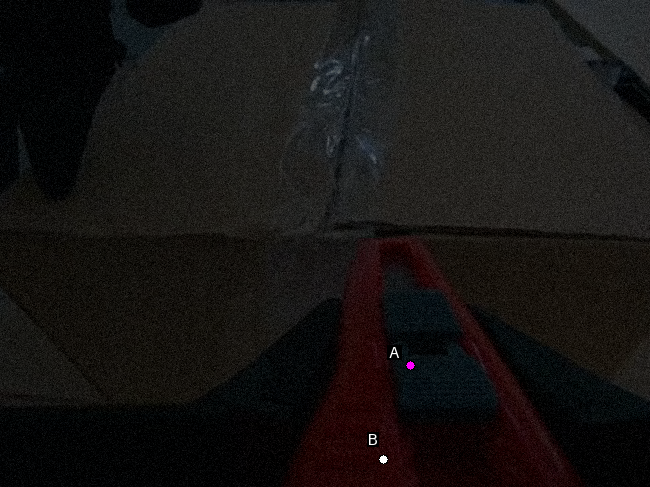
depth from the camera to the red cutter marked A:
6.9 cm.
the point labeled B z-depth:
5.3 cm.
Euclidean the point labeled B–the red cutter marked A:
1.8 cm.
